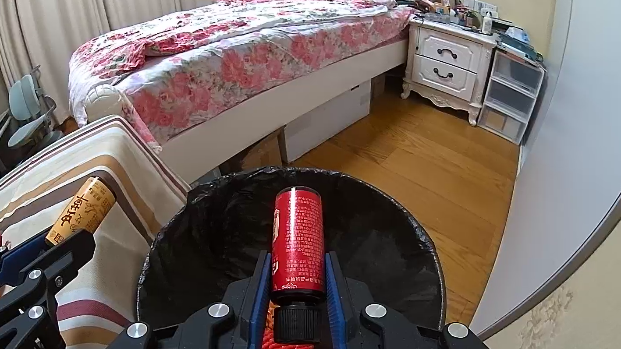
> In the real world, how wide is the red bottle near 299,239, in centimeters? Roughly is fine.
2 cm
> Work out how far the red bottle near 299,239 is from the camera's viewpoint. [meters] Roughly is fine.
Looks like 0.11 m.
